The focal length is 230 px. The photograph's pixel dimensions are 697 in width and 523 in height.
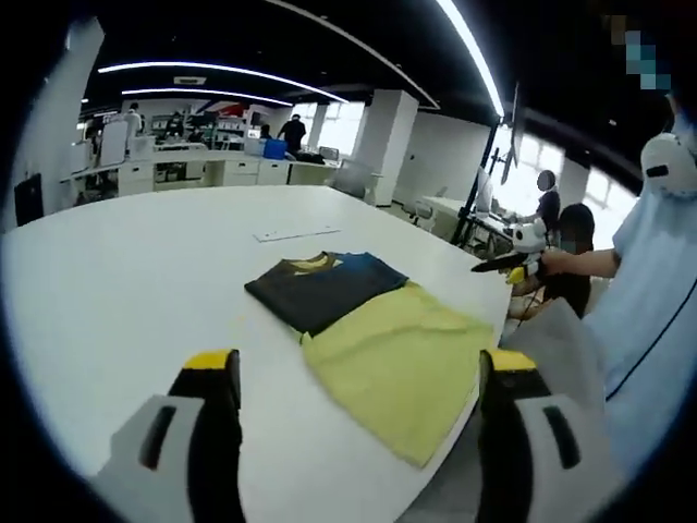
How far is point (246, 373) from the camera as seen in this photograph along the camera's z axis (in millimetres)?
228

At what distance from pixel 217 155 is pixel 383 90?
3.48 metres

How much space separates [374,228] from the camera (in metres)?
0.86

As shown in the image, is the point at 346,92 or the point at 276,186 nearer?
the point at 276,186

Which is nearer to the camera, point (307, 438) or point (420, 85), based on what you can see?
point (307, 438)

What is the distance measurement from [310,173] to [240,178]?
1029mm

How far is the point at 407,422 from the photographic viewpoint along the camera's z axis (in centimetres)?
22.0

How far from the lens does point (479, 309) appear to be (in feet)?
1.66

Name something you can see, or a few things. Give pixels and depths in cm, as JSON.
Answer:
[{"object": "garment", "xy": [321, 289], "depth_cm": 41.6}, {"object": "yellow sheet", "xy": [398, 360], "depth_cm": 31.2}]

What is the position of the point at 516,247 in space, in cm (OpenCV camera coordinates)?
(36.4, -1.9, 43.6)

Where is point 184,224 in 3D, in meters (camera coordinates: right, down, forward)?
(-0.484, -0.086, 0.501)

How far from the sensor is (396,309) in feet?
1.39

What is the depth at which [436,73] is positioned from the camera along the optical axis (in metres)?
2.72

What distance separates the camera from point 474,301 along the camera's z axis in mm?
540

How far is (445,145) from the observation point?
436.2 centimetres

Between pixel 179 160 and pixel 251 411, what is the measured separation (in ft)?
7.48

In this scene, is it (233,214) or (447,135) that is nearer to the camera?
(233,214)

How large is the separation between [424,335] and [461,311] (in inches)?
6.24
